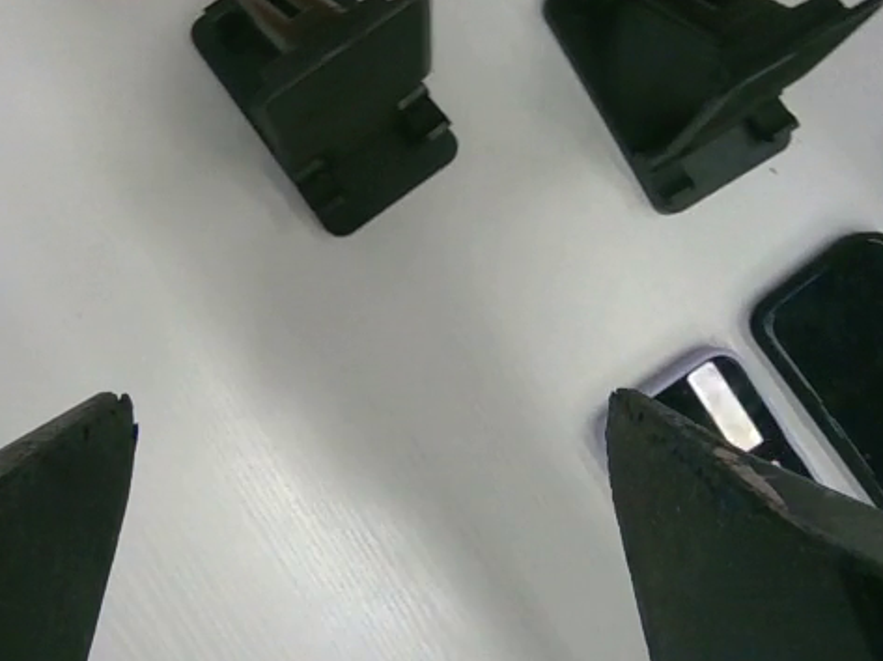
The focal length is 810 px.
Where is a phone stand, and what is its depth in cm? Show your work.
Pixel: (318, 53)
Edge pixels: (257, 134), (429, 12)
Apparent size = sqrt((429 - 257)**2 + (134 - 12)**2) = 211 px
Actual size ~ 7.0 cm
Depth = focal length * actual size / apparent size = 810 * 7.0 / 211 = 26.9 cm
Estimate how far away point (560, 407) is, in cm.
36.4
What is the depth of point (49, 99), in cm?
35.2
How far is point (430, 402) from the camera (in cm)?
36.2
